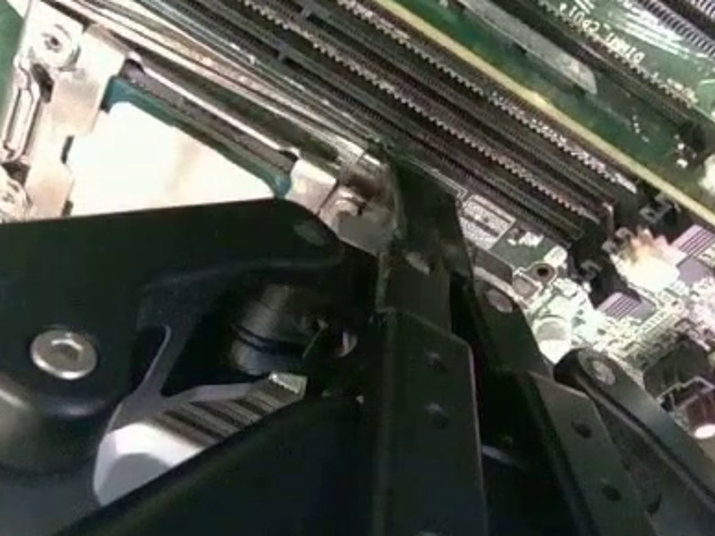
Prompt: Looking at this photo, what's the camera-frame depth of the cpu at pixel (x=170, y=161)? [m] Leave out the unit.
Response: 0.16

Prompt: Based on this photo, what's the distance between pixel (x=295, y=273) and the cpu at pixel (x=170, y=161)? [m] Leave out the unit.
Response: 0.06

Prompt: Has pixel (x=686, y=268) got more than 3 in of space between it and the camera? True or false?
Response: True.

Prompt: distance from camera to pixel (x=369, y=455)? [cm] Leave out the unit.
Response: 7

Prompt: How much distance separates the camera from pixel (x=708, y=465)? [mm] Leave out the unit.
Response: 105

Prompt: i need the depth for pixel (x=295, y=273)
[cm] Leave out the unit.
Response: 11

